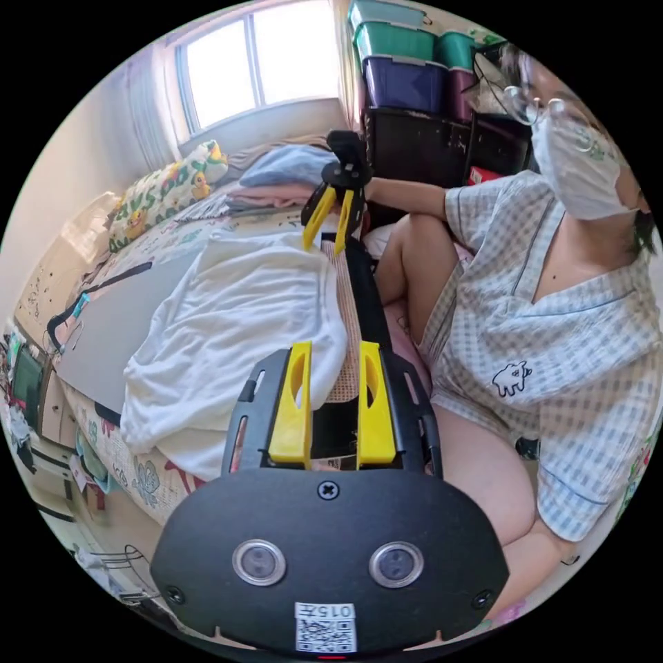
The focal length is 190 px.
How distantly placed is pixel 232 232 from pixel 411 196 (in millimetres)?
515

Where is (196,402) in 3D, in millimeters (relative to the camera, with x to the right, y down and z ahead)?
(-198, 93, 232)

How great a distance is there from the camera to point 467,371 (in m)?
0.325

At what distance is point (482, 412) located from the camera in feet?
0.939

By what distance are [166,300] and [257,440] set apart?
49.7 cm

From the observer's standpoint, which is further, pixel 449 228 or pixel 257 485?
pixel 449 228

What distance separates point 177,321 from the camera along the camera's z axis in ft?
1.088

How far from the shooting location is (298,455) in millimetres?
61

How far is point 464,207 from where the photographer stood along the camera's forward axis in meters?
0.320

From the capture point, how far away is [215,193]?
100.7 centimetres

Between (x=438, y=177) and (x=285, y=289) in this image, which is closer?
(x=285, y=289)

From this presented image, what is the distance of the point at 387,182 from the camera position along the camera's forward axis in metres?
0.347

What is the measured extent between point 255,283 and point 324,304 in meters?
0.148

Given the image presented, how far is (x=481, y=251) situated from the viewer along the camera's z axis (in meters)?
0.304

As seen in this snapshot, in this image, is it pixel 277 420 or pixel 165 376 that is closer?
pixel 277 420

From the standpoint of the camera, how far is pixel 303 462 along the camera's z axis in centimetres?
6.1

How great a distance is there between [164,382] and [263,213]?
0.596 metres

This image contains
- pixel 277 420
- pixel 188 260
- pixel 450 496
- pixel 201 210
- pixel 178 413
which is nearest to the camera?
pixel 450 496

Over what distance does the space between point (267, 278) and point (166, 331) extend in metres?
0.244

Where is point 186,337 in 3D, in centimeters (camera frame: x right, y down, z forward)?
(-27.6, -0.1, 30.5)

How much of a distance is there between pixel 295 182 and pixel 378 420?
0.719 meters

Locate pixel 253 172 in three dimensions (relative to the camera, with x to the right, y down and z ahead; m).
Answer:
(-0.282, -0.583, 0.503)

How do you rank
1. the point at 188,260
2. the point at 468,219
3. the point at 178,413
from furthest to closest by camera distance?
the point at 188,260 > the point at 468,219 > the point at 178,413
